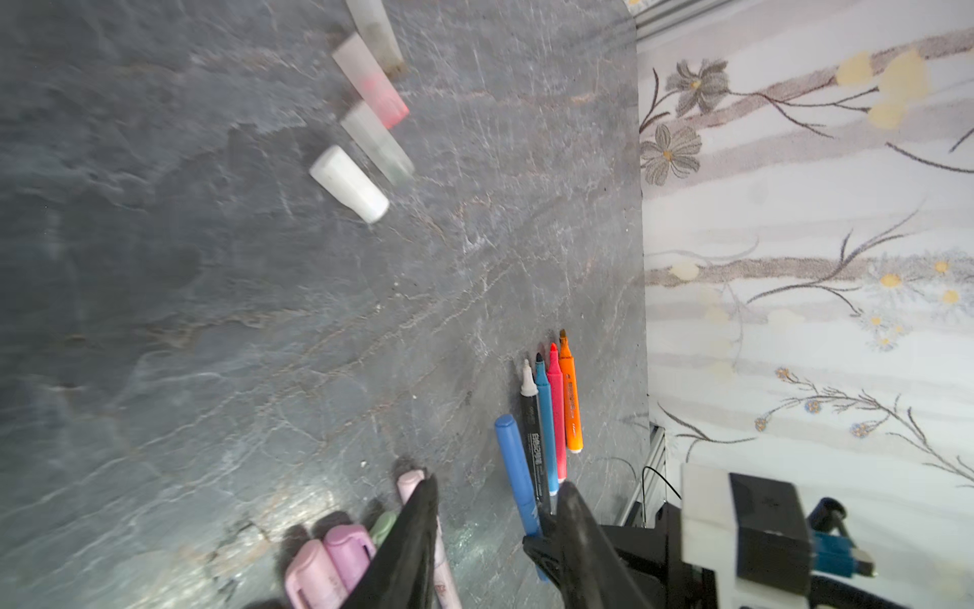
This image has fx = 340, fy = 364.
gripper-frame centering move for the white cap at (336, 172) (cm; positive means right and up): -7, 7
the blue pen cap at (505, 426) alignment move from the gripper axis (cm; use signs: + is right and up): 1, -6
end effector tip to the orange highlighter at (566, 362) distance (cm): 24
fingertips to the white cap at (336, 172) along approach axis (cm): 9
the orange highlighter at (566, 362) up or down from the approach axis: down
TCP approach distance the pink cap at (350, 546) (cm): 3
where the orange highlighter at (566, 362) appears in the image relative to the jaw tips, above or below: above
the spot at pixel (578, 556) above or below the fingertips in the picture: below
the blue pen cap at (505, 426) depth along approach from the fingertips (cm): 8
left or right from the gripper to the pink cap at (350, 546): left
